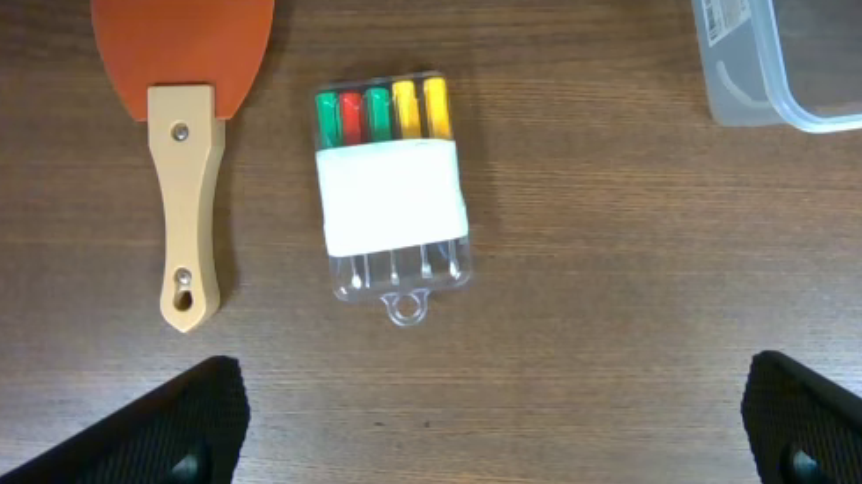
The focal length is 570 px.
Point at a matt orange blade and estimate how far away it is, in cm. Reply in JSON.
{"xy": [178, 34], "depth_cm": 29.9}
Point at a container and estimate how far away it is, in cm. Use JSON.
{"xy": [394, 208], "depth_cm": 28.2}
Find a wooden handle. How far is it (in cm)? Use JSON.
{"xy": [187, 129], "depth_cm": 29.7}
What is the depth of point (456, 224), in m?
0.29
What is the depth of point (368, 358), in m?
0.31
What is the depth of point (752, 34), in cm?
21.8
